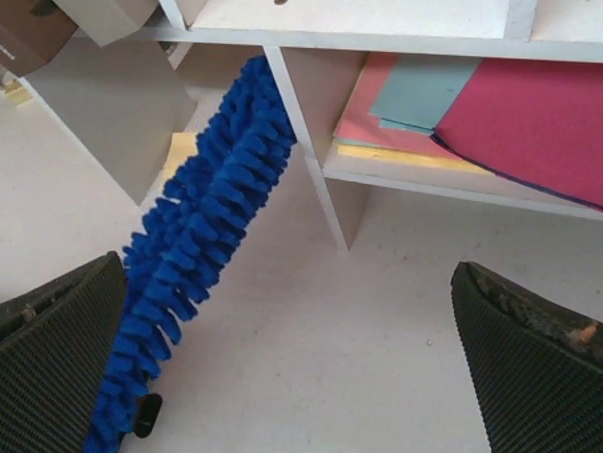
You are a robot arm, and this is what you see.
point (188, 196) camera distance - 14 in.
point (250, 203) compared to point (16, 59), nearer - Point (16, 59).
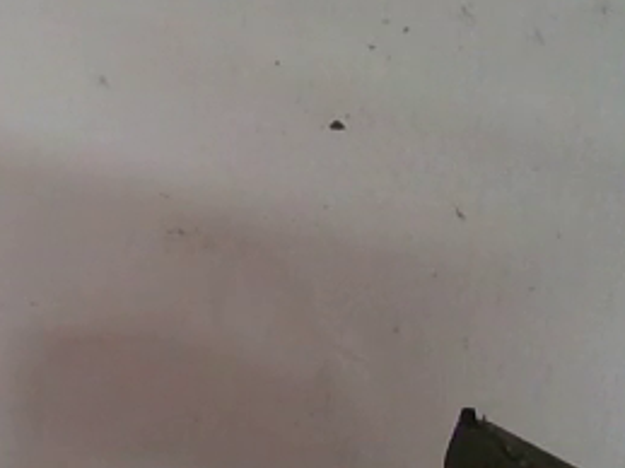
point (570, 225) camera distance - 9 in.
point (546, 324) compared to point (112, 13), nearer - Point (546, 324).
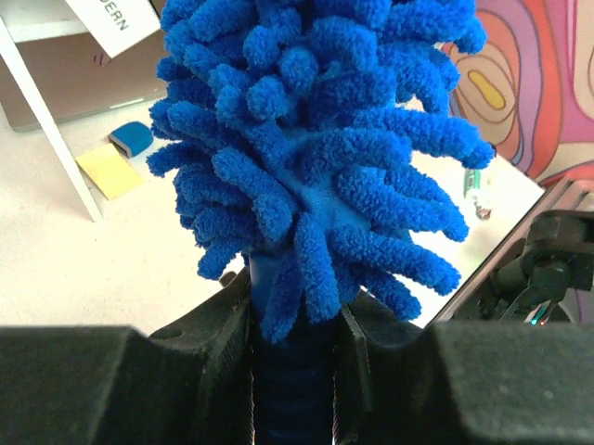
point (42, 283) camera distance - 16 in.
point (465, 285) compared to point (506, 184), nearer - Point (465, 285).
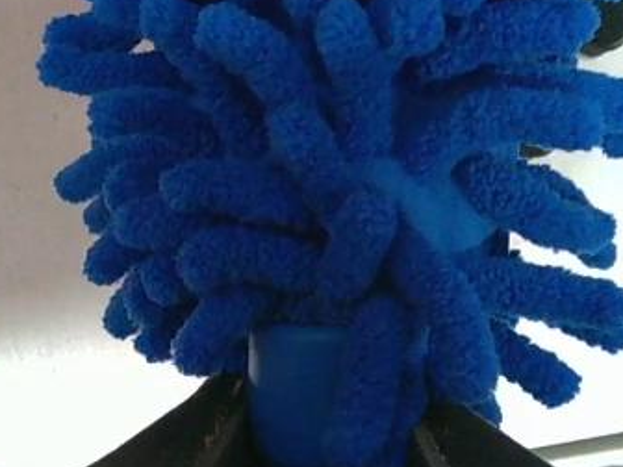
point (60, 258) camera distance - 9 in.
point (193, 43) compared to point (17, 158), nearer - Point (193, 43).
